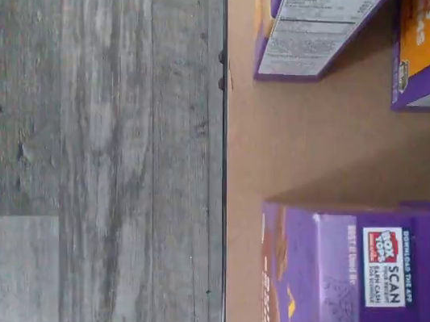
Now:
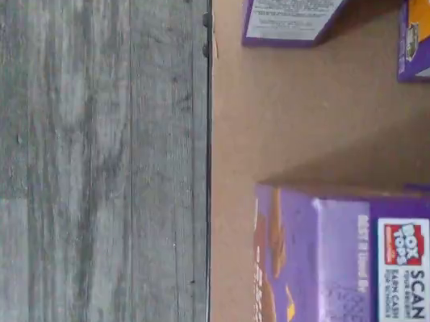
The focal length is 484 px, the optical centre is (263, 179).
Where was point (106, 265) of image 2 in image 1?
[129, 275]
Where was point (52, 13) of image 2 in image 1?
[82, 49]
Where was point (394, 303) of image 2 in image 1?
[377, 291]
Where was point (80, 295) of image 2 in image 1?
[105, 303]
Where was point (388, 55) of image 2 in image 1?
[383, 86]
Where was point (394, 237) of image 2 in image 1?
[375, 241]
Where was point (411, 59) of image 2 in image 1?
[402, 91]
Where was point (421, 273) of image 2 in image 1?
[396, 268]
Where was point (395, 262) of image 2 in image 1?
[377, 260]
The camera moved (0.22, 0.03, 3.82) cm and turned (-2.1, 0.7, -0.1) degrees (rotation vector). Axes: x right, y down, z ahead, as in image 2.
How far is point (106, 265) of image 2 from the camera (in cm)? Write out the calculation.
Match in image 1: (129, 275)
Lens distortion: small
Corrected for the turn = (129, 275) rotated by (2.1, -0.7, 0.1) degrees = (123, 257)
Parallax in x = 123 - 106 = 17 px
Pixels from centre = 123 - 263 = -140 px
Depth = (focal length * move right - pixels from centre * move ahead) / parallax = (484 * 0.22 - (-140) * 3.82) / 17 = (106.48 - (-534.8)) / 17 = 641.28 / 17 = 37.7 cm
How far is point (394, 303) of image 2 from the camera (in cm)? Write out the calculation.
Match in image 1: (377, 291)
Lens distortion: small
Corrected for the turn = (377, 291) rotated by (2.1, -0.7, 0.1) degrees = (370, 272)
Parallax in y = 272 - 303 = -31 px
Pixels from centre = 272 - 179 = 93 px
Depth = (focal length * move down - pixels from centre * move ahead) / parallax = (484 * 0.03 - 93 * 3.82) / (-31) = (14.52 - 355.26) / (-31) = -340.74 / (-31) = 11.0 cm
